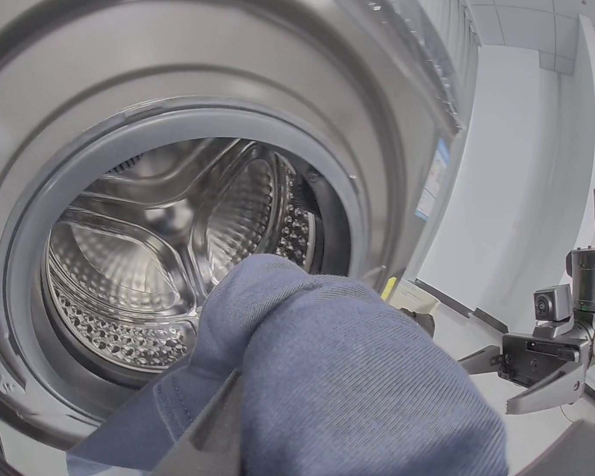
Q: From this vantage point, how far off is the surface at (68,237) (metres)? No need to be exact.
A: 0.27
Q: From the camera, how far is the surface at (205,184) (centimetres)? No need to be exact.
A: 39
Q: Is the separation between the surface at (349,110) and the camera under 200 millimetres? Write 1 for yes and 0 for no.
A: 1
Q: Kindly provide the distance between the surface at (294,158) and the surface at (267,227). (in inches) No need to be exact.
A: 16
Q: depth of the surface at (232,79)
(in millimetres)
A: 109
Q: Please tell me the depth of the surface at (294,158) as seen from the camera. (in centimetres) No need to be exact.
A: 16
